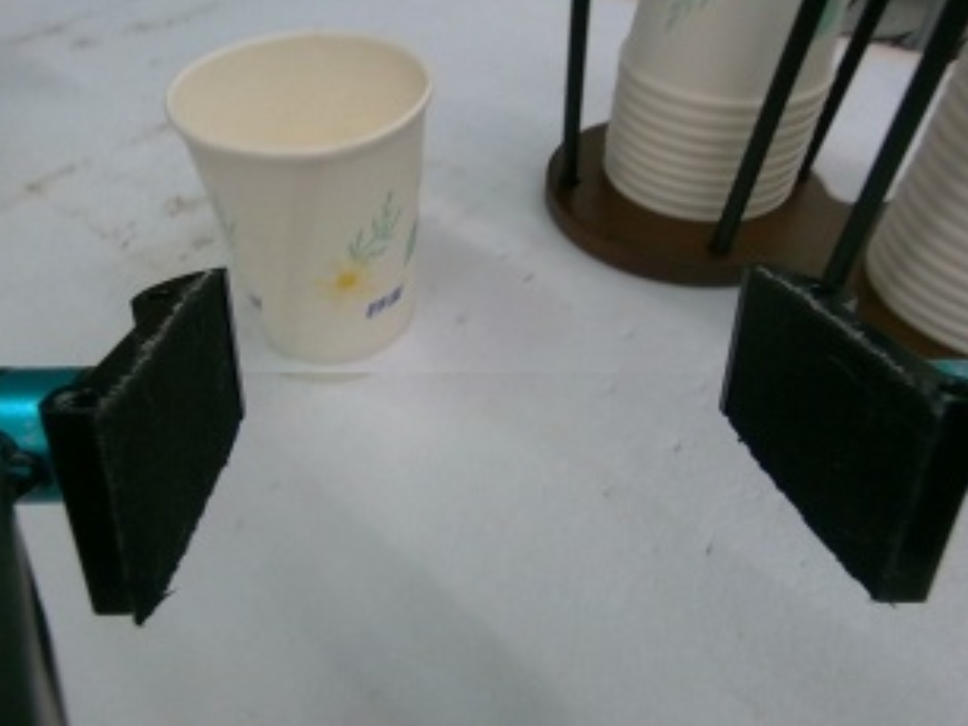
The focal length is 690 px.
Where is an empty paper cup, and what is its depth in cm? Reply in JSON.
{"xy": [304, 190], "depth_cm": 16.7}
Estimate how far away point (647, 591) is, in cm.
16.3
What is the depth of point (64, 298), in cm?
24.8
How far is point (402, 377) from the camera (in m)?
0.215
